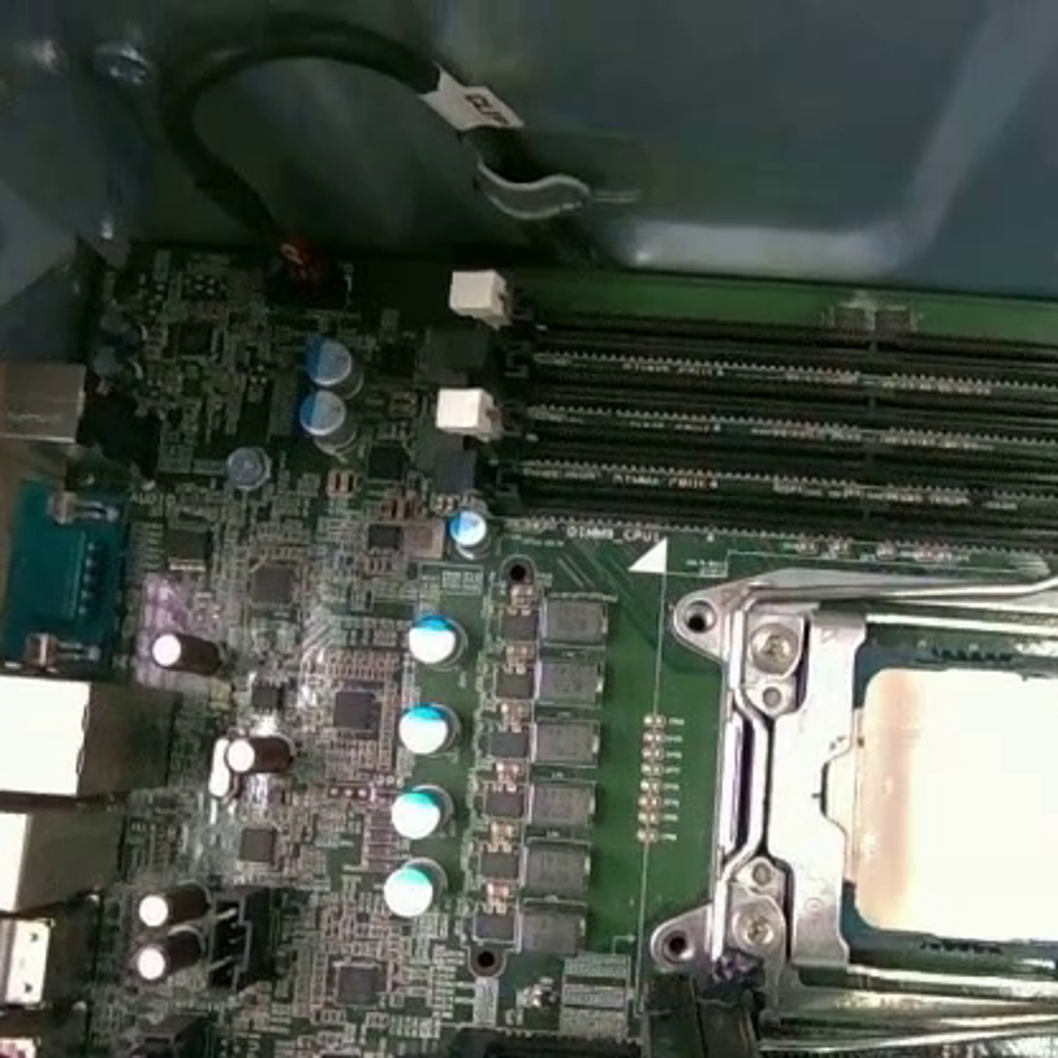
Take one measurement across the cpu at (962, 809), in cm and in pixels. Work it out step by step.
Actual span ~ 4.4 cm
Endpoints: (958, 940), (967, 670)
Apparent span = sqrt((967 - 958)**2 + (940 - 670)**2) = 270 px
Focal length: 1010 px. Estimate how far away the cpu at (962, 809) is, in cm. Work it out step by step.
Depth = focal length * actual span / apparent span = 1010 * 4.4 / 270 = 16.5 cm
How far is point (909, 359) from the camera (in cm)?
18.0
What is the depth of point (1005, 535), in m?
0.177
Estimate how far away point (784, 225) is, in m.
0.173
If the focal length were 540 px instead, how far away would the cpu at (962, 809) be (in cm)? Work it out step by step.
Depth = focal length * actual span / apparent span = 540 * 4.4 / 270 = 8.8 cm
